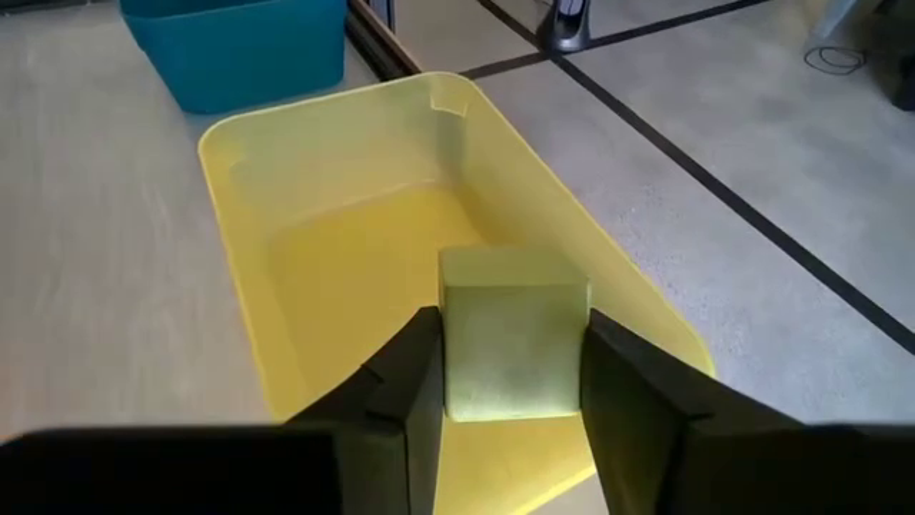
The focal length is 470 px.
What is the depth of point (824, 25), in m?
2.420
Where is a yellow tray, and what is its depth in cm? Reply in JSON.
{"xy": [369, 176], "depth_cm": 25.0}
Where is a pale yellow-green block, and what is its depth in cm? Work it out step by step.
Position in the image: (516, 292)
Edge pixels: (445, 335), (583, 330)
Size in the image = sqrt((583 - 445)^2 + (335 - 330)^2) = 138 px
Real size: about 2.8 cm
Distance from the camera = focal length * real size / size in the image = 470 * 2.8 / 138 = 9.5 cm
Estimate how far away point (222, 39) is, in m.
0.274
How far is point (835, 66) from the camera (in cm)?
217.1
